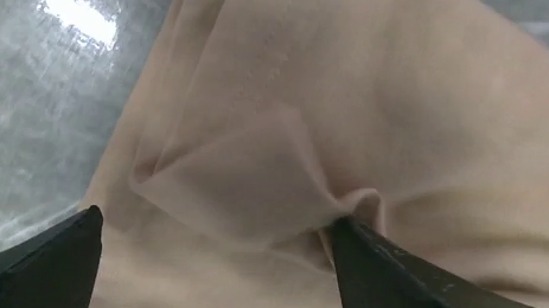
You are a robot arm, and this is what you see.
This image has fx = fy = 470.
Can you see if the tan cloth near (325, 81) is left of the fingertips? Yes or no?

no

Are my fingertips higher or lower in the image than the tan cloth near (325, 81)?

lower

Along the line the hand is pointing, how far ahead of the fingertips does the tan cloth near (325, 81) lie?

2.7 centimeters

